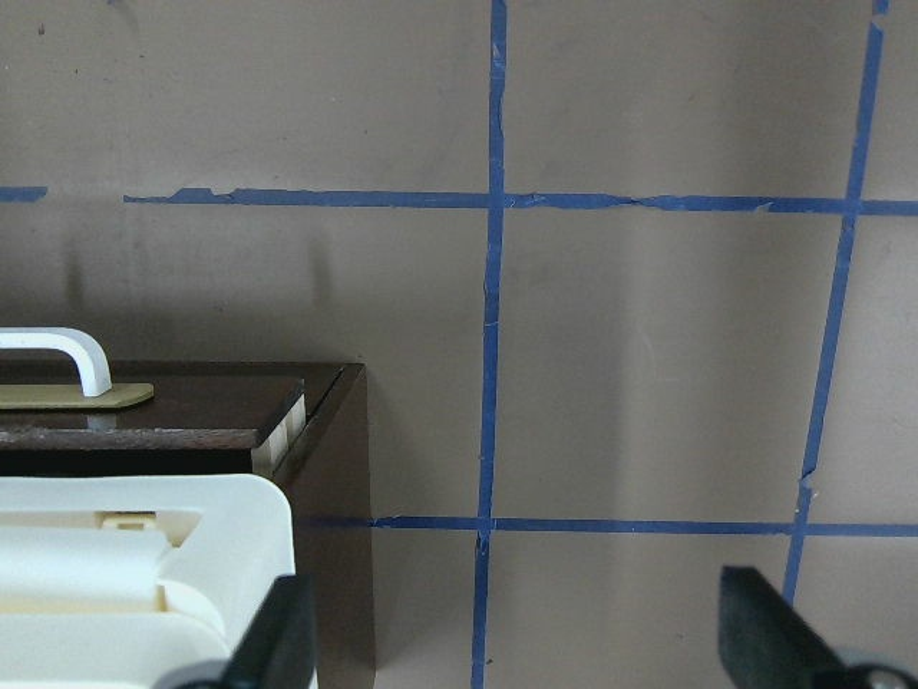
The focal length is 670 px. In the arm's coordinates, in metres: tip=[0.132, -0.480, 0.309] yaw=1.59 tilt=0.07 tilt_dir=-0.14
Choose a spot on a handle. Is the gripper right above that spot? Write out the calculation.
Handle: pixel (68, 340)
Spot straight below the gripper: (484, 344)
Error right in the image ≈ -0.217 m
Error up in the image ≈ 0.029 m
Image right, in the arm's axes = (cos(yaw), sin(yaw)) = (cos(1.59), sin(1.59)) = (-0.019, 1.000)
Image up, in the arm's axes = (-sin(yaw), cos(yaw)) = (-1.000, -0.019)
Move = error right · image right + error up · image up = -0.217 · (-0.019, 1.000) + 0.029 · (-1.000, -0.019) = (-0.025, -0.218) m
Goal = tip + move = (0.132, -0.480) + (-0.025, -0.218) = (0.107, -0.698) m
Length of the move = √((-0.025)² + (-0.218)²) = 0.219 m
Lined up (within 0.02 m)? 0.219 ≥ 0.02, so no
